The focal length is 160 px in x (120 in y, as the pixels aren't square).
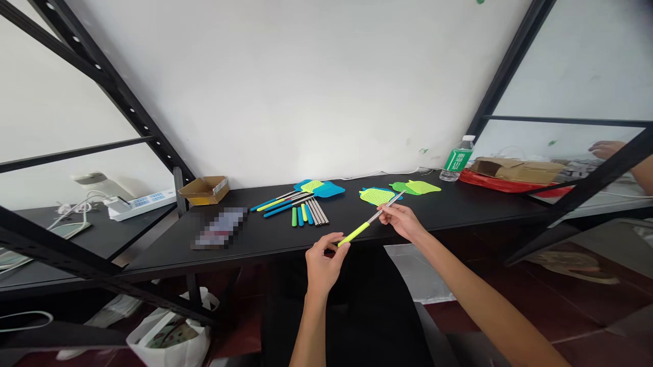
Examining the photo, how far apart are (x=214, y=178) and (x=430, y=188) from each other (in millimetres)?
864

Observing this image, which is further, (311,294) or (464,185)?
(464,185)

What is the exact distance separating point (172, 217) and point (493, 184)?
3.697ft

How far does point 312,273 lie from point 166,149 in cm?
68.6

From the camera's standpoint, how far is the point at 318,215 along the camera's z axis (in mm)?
481

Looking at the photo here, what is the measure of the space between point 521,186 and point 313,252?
2.375ft

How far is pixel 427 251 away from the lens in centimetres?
34.3

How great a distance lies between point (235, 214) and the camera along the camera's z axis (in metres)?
0.509

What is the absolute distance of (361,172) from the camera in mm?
724

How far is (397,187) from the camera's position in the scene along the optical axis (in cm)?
62.9

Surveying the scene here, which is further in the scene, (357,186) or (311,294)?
(357,186)

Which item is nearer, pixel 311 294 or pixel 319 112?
pixel 311 294

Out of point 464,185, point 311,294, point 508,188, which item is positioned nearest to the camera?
point 311,294

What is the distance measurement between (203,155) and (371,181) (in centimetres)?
67.4

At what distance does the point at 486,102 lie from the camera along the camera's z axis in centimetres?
58.0

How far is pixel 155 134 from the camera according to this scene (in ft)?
1.632

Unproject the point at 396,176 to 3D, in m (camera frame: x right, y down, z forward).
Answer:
(0.303, -0.045, 0.739)

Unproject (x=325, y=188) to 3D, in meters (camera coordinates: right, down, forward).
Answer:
(-0.016, 0.024, 0.622)

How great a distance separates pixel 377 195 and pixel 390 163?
0.259 m

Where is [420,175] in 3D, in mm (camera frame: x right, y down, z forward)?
(418, -54, 747)

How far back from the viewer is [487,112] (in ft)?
1.972

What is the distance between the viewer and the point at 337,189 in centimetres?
61.2

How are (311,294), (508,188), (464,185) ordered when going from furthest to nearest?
(464,185) → (508,188) → (311,294)
